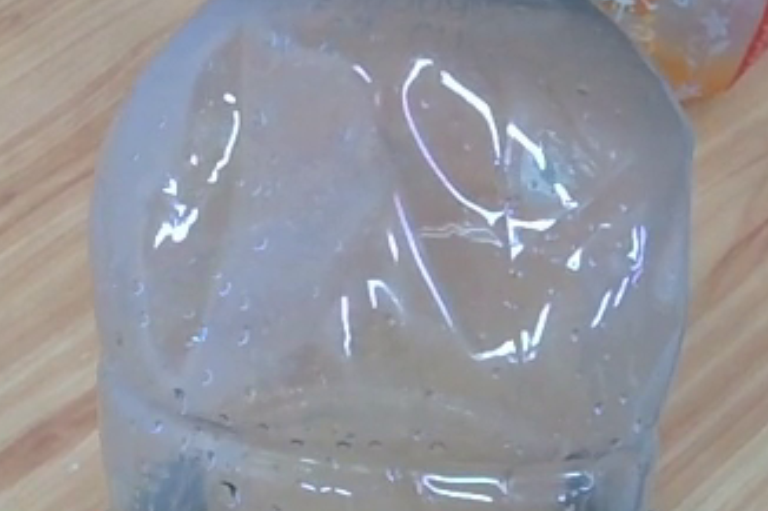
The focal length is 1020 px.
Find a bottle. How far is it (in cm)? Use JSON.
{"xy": [394, 182], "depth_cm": 8.2}
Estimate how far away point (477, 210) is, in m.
0.082
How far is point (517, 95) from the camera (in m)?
0.084
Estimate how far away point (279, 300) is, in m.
0.083
